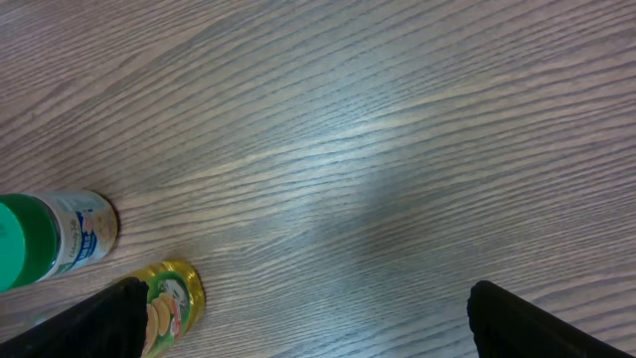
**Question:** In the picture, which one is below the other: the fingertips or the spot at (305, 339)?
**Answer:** The spot at (305, 339) appears below the fingertips in the picture.

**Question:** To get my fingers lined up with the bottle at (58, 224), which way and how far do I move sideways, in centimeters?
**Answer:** Looks like 18.6 cm left.

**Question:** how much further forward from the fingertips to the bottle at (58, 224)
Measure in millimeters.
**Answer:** Approx. 122 mm.

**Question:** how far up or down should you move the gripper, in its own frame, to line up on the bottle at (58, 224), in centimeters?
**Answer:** Move 5.5 cm down.

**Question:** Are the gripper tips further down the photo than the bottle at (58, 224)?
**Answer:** Yes.

